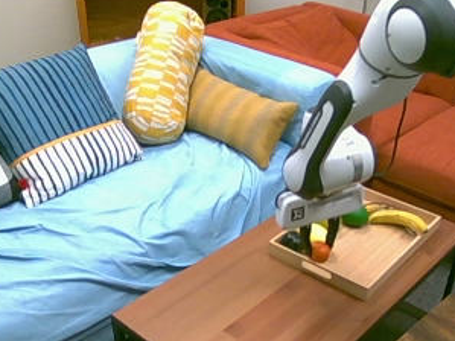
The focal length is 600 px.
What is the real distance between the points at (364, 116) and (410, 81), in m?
0.089
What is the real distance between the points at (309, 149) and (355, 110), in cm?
12.4
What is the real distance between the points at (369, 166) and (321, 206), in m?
0.184
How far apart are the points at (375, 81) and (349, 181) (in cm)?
23.4
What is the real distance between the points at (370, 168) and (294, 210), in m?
0.201
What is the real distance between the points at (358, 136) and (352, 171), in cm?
7.1
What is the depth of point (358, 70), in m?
0.955
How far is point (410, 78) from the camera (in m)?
0.923
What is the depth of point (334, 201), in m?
1.296
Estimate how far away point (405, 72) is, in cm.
92.1
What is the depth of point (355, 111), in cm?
97.0
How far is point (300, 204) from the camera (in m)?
1.270
